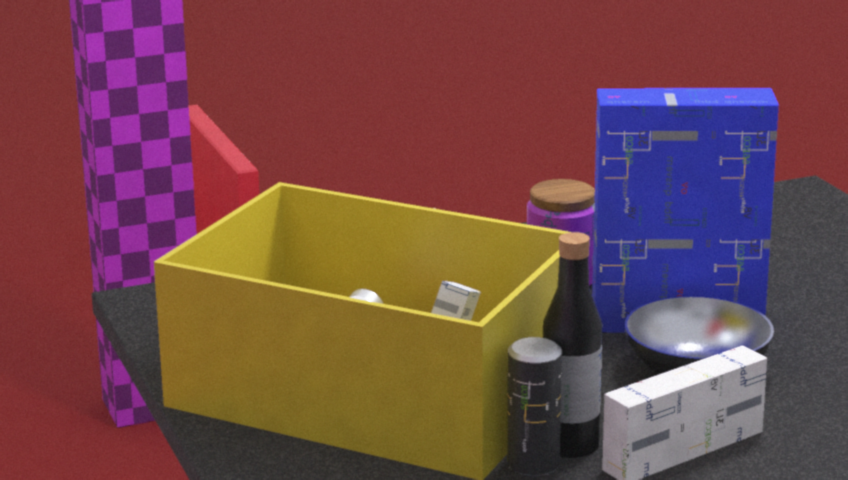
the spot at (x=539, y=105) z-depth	5.27 m
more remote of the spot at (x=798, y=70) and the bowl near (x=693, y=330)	the spot at (x=798, y=70)
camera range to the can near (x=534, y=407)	1.89 m
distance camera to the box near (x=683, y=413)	1.92 m
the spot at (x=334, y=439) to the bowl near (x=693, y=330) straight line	0.46 m
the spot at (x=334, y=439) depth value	1.98 m
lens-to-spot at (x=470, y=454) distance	1.91 m
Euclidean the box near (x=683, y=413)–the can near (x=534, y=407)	0.16 m
